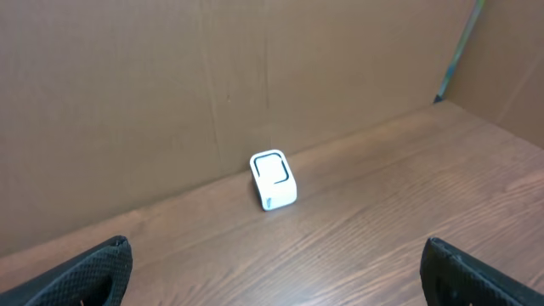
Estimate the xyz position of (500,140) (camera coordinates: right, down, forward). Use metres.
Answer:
(0.718, -0.042, 0.864)

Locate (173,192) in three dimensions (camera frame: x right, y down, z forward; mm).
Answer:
(-266, 103, 737)

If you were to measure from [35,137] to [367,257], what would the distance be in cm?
70.2

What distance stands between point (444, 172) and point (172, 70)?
2.453 ft

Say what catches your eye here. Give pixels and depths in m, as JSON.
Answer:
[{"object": "brown cardboard wall", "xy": [171, 85], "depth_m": 0.571}]

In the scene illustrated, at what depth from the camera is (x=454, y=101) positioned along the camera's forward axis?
3.405ft

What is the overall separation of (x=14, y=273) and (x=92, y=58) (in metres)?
0.485

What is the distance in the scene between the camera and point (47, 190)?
1.933ft

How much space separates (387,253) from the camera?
0.590 metres

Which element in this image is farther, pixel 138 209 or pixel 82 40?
pixel 138 209

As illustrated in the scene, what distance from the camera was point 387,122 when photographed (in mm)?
951

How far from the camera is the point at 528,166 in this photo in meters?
0.777

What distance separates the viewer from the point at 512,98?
86.4 cm

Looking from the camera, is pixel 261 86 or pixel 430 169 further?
pixel 430 169

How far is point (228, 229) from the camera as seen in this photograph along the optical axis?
2.111ft

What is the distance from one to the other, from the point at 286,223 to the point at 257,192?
4.79 inches

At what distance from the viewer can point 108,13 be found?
0.451 meters

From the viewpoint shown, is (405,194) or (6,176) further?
(405,194)
